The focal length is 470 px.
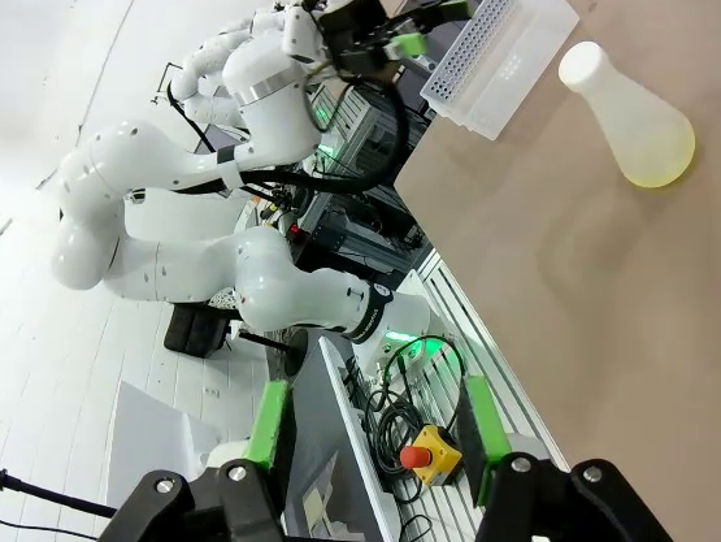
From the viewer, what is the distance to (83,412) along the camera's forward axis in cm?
187.4

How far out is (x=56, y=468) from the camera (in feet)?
5.036

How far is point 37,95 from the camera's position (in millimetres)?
3304

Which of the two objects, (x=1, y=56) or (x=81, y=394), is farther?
(x=1, y=56)

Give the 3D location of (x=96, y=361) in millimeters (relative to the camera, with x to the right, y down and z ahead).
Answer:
(-1402, 475, 2198)

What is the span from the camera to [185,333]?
2.767 metres

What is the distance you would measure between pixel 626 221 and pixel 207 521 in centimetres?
51.1

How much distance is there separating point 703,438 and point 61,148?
465.5 centimetres

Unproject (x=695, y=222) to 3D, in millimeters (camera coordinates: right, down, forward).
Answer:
(337, -51, 387)

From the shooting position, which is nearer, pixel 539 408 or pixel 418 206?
pixel 539 408

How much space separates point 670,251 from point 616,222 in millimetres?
85

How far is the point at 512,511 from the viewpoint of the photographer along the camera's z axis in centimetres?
8.3

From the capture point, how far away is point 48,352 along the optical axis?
2.025 metres

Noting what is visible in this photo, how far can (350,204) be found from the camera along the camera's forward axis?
2326 mm

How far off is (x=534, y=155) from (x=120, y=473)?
115.3cm

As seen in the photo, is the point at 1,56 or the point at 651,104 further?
the point at 1,56

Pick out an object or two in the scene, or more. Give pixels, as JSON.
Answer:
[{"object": "perforated white tray", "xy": [499, 53]}]

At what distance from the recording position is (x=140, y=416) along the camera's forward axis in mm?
1232
